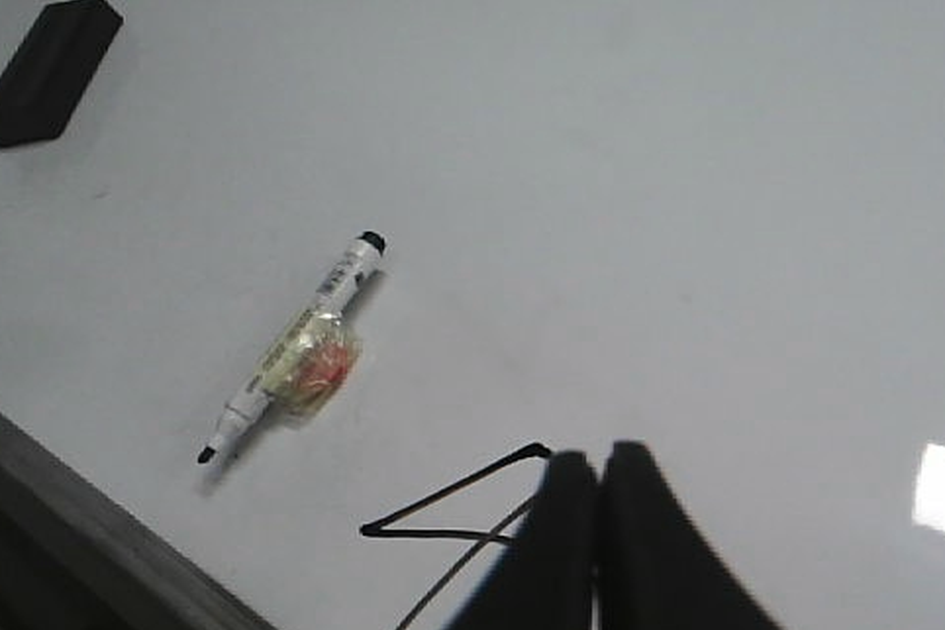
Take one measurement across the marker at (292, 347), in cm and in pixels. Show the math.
Real size ~ 13.0 cm
Opposite edges: (202, 462), (379, 237)
Size in pixels = sqrt((379 - 202)**2 + (462 - 237)**2) = 286 px
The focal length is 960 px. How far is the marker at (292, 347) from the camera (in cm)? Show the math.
Depth = focal length * real size / size in pixels = 960 * 13.0 / 286 = 43.6 cm
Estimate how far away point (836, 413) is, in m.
0.381
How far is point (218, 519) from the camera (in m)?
0.424
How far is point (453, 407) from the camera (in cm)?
43.0
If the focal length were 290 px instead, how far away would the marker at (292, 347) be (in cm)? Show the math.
Depth = focal length * real size / size in pixels = 290 * 13.0 / 286 = 13.2 cm
